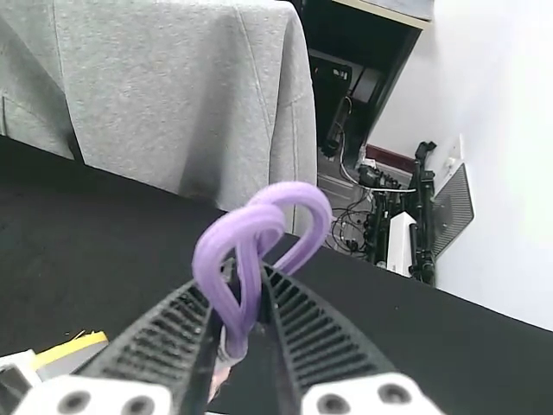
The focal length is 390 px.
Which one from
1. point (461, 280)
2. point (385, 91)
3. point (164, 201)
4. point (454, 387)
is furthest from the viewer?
point (385, 91)

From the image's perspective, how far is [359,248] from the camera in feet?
4.860

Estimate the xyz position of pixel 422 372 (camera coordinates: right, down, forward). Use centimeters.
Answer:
(16.5, 18.5, 42.9)

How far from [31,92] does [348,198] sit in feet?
4.400

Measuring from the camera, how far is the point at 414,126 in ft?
5.890

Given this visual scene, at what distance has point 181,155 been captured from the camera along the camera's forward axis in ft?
1.897

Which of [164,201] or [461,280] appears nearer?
[164,201]

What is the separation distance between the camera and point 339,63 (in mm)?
1760

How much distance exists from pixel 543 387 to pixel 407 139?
1.529 metres

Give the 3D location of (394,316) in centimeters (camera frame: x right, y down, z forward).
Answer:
(14.9, 13.6, 47.2)

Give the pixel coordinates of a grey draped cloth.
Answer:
(165, 96)

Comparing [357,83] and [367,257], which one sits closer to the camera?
[367,257]

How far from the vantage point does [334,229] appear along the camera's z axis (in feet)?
5.118

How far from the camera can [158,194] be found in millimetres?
544

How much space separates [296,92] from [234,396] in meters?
0.383

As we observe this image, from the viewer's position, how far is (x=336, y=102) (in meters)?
1.730

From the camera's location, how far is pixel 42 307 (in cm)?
41.4

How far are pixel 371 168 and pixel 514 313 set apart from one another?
40.83 inches
